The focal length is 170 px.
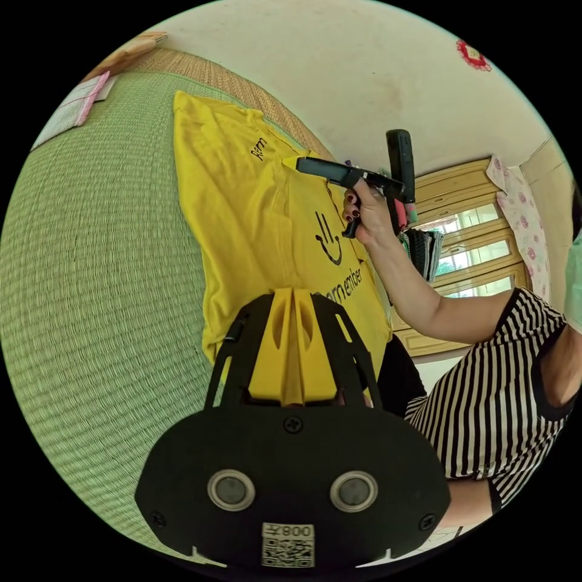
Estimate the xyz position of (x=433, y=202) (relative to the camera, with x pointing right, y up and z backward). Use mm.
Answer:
(1551, 1016, -1310)

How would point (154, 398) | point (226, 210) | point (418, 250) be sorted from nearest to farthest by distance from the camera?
1. point (154, 398)
2. point (226, 210)
3. point (418, 250)

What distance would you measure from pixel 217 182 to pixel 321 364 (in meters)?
0.205

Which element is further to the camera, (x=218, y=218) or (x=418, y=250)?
(x=418, y=250)

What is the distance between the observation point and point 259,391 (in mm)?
61

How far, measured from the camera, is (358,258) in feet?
1.943

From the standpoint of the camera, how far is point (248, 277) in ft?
0.547

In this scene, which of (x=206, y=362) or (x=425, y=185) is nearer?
(x=206, y=362)

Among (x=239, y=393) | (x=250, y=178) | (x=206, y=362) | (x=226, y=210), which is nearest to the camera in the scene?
(x=239, y=393)

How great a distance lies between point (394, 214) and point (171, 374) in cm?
170.9

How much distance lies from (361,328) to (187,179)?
0.485m

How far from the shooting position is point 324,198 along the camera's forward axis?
46.8 cm

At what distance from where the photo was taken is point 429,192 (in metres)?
1.309

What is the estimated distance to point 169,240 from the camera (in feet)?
0.408

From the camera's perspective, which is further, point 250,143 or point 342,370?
point 250,143

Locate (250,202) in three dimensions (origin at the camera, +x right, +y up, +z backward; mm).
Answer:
(-58, 126, -207)

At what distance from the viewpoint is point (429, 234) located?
122.3 cm

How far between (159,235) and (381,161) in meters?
1.710

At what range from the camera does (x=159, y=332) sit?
10.5 centimetres

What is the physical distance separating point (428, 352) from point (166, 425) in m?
2.533

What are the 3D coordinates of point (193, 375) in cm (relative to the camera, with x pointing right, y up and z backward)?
(-8.1, -6.6, -11.6)

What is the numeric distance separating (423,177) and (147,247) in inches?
93.84

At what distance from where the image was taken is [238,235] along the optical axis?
0.538ft
